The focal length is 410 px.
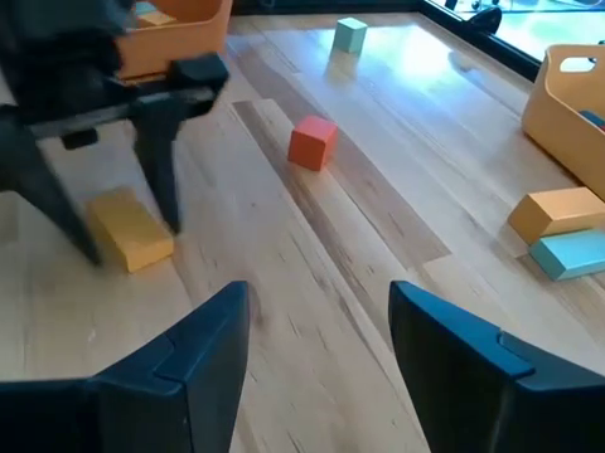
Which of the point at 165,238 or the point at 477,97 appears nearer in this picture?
the point at 165,238

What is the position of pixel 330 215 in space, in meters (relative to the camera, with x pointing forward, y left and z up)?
(0.304, -0.020, 0.008)

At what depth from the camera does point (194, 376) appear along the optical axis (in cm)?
6.2

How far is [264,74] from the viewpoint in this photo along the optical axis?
1.464ft

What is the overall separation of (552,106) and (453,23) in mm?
322

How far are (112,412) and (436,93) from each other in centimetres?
50.3

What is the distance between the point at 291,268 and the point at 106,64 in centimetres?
15.8

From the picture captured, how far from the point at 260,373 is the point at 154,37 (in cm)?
32.0

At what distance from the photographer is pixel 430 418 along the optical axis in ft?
0.273

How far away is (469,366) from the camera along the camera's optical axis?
0.069 metres

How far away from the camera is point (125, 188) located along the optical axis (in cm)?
26.5

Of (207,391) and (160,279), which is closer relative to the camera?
(207,391)

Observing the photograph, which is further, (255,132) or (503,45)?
(503,45)

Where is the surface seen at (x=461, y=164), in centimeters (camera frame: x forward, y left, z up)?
(38.3, -14.6, 5.7)

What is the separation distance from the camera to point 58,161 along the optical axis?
0.297 metres

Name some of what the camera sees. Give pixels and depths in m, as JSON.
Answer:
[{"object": "red cube", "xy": [313, 142], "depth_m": 0.322}, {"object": "orange-yellow block", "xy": [130, 232], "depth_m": 0.241}]

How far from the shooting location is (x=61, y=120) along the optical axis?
213 mm

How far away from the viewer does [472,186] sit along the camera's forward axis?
359 millimetres
